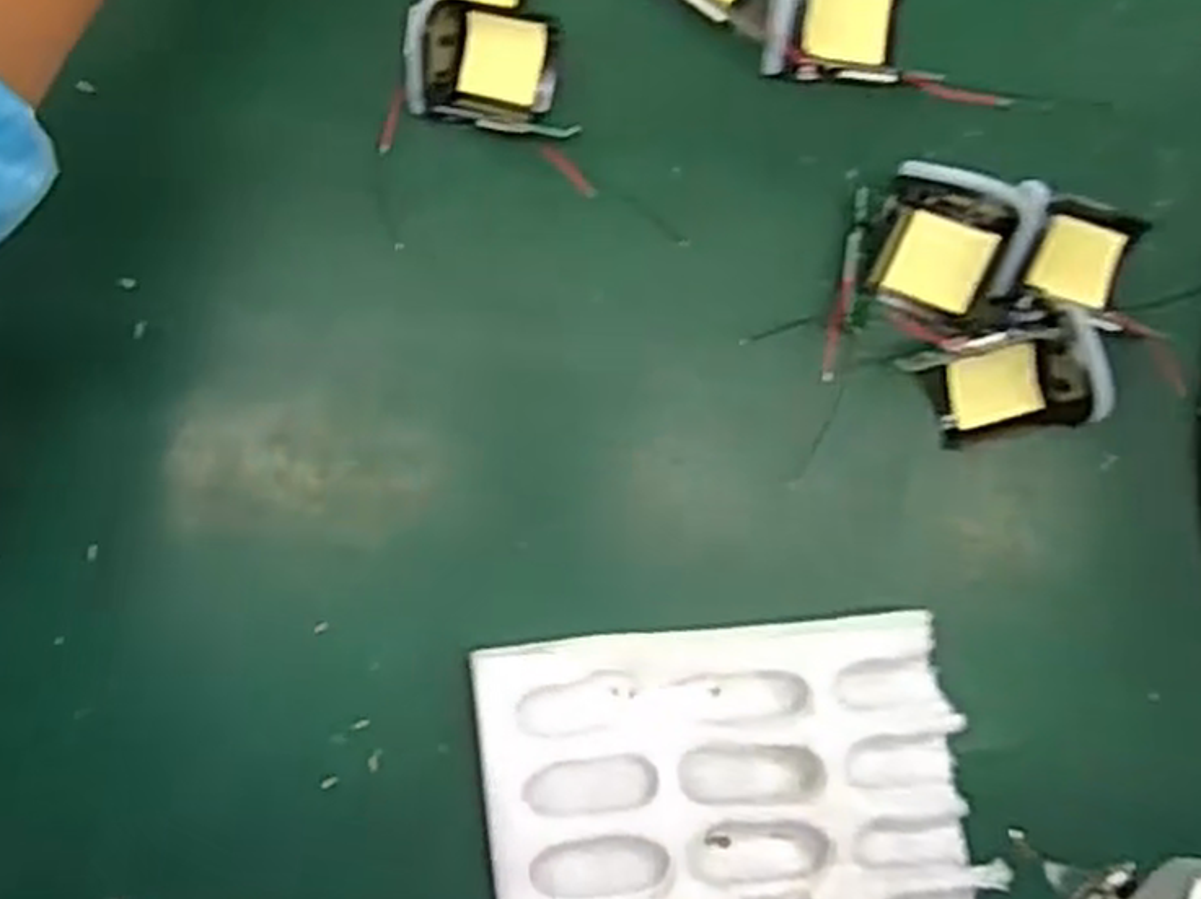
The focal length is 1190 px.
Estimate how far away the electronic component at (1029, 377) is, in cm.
34.7
